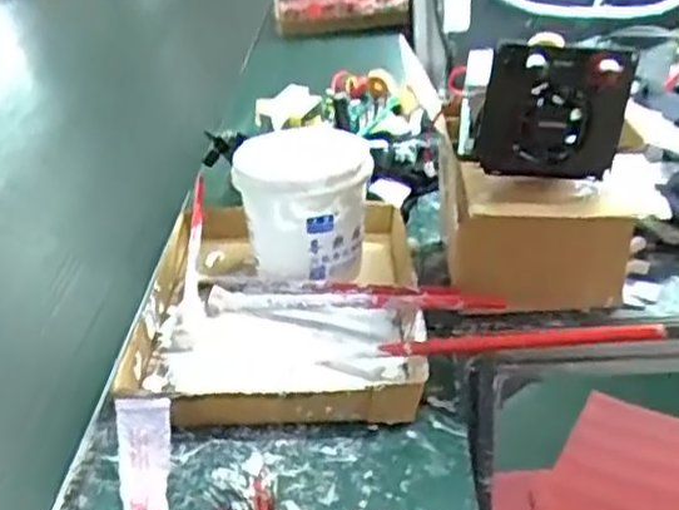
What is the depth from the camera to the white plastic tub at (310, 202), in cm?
74.4
